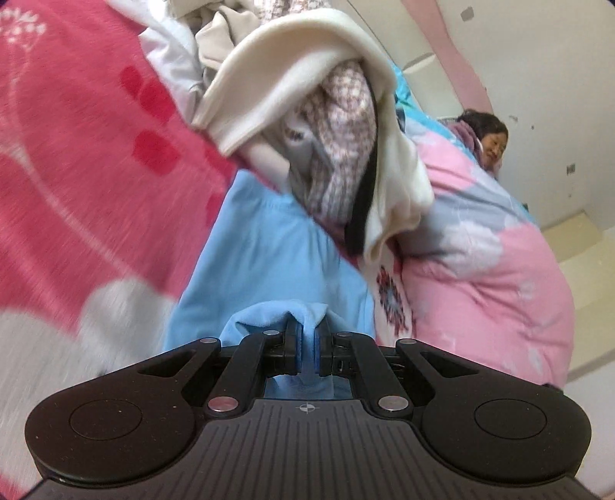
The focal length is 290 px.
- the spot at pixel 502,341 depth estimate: 42.2 cm
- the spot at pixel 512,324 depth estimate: 45.1 cm
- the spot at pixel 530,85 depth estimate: 93.1 cm
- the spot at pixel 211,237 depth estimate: 21.9 cm
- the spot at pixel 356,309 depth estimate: 34.4 cm
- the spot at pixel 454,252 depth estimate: 49.8 cm
